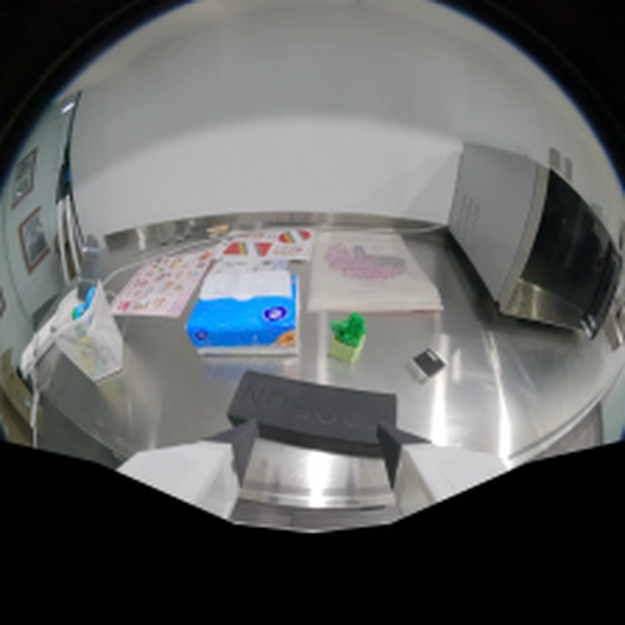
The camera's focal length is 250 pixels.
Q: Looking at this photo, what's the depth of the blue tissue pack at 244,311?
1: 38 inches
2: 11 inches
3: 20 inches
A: 2
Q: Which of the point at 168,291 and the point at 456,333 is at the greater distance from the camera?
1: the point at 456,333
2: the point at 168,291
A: 2
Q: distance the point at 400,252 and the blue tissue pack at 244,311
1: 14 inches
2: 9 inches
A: 1
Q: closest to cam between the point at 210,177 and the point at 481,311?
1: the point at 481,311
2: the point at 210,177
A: 1
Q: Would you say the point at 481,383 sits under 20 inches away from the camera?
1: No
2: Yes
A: 2
